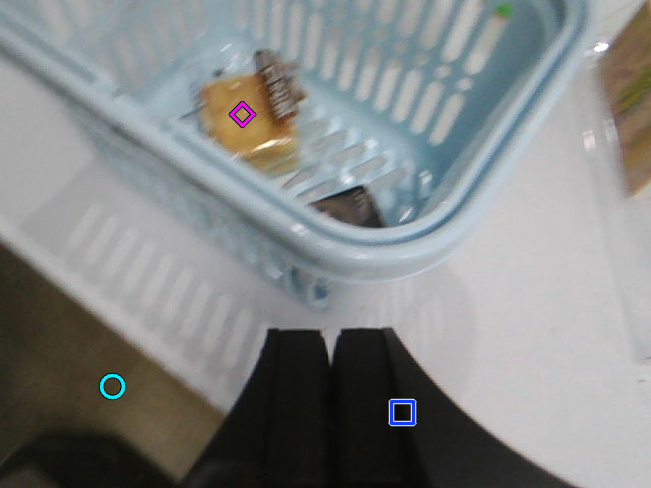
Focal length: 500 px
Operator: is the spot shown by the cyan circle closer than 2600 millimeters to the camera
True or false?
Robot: true
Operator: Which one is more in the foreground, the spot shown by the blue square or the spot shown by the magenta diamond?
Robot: the spot shown by the blue square
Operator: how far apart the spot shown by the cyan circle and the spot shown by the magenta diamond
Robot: 905 millimeters
